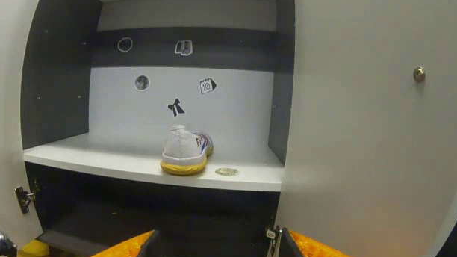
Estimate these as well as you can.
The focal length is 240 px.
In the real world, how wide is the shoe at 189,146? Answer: around 65 mm
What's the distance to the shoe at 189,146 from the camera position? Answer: around 335 mm
